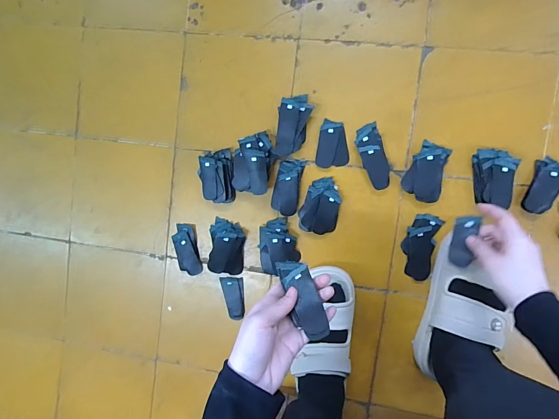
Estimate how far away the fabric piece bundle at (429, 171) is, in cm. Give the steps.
Endpoints: (438, 145), (416, 200)
True size ≈ 9.4 cm
Apparent size = √((438 − 416)² + (200 − 145)²) = 59 px
Focal length ≈ 330 px
Distance = focal length × true size ÷ apparent size = 330 × 9.4 ÷ 59 = 52.6 cm
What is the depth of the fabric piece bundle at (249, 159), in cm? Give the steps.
Endpoints: (258, 132), (257, 195)
True size ≈ 10.6 cm
Apparent size = √((258 − 257)² + (195 − 132)²) = 63 px
Distance = focal length × true size ÷ apparent size = 330 × 10.6 ÷ 63 = 55.5 cm
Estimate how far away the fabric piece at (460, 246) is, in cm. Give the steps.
Endpoints: (470, 215), (458, 267)
True size ≈ 7.4 cm
Apparent size = √((470 − 458)² + (267 − 215)²) = 53 px
Distance = focal length × true size ÷ apparent size = 330 × 7.4 ÷ 53 = 46.1 cm
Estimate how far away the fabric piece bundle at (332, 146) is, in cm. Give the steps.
Endpoints: (326, 118), (326, 168)
True size ≈ 8.3 cm
Apparent size = 168 − 118 = 50 px
Distance = focal length × true size ÷ apparent size = 330 × 8.3 ÷ 50 = 54.8 cm
